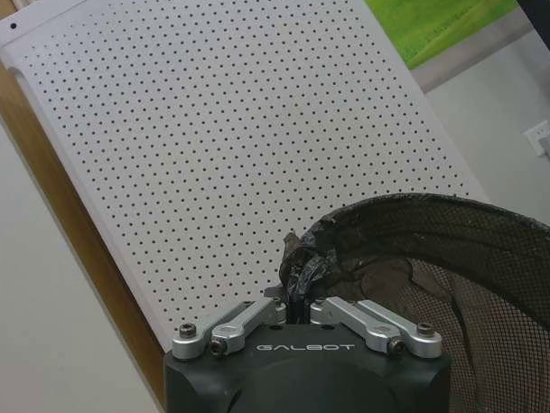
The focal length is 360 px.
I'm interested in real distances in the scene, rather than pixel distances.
* **range pixel (76, 201) to pixel (498, 170):** 111.0 centimetres
* **pixel (498, 170) z distance from camera:** 105.8 centimetres
* **est. distance pixel (329, 231) to pixel (192, 219):** 30.6 centimetres
* **d(pixel (264, 221), pixel (144, 195)):** 17.6 centimetres
* **pixel (144, 195) z-depth:** 51.3 centimetres
* **pixel (192, 219)/pixel (329, 231) closer to camera:** pixel (329, 231)
* **pixel (76, 201) distance from lens:** 59.2 centimetres
